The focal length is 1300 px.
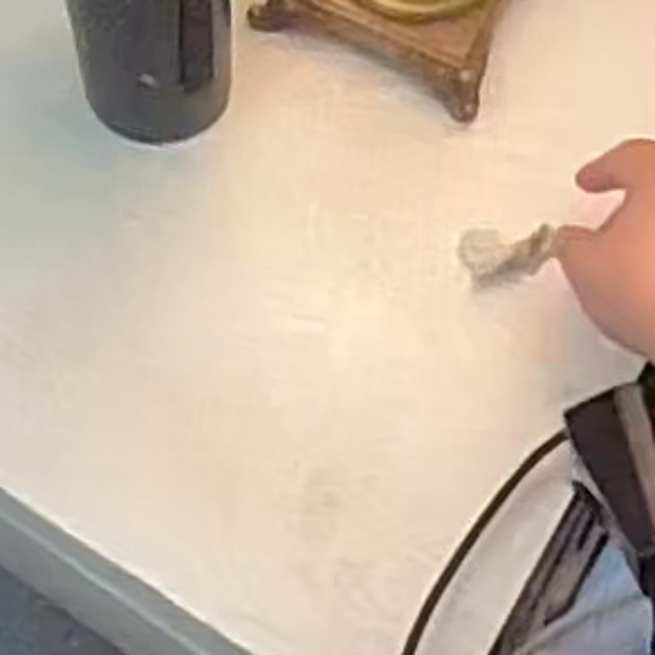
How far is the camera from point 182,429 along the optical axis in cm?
61.2

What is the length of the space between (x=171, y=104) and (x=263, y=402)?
147 millimetres

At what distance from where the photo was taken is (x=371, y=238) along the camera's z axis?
0.647 m

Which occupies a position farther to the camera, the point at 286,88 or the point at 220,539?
the point at 286,88

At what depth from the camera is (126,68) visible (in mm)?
552

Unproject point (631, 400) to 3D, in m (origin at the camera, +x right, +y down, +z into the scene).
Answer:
(0.108, 0.026, 0.479)

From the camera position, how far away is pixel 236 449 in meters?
0.608

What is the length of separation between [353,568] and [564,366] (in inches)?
5.56

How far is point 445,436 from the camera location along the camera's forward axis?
2.046 feet

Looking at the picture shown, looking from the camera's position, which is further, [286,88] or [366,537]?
[286,88]

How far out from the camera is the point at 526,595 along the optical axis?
1.935 feet

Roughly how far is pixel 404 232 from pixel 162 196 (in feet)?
0.400

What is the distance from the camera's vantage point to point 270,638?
1.902ft

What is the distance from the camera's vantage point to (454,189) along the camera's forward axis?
2.170 feet

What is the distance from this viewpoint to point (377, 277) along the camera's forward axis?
2.102 feet

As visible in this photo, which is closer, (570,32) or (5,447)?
(5,447)

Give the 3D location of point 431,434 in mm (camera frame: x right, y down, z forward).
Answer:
(48, 50, 623)

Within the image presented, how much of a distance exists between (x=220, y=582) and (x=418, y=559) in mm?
90

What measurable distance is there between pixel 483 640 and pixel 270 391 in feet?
0.474

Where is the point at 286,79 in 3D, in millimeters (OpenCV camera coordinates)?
(-21, -129, 673)

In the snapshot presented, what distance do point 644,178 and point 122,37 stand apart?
0.228 meters
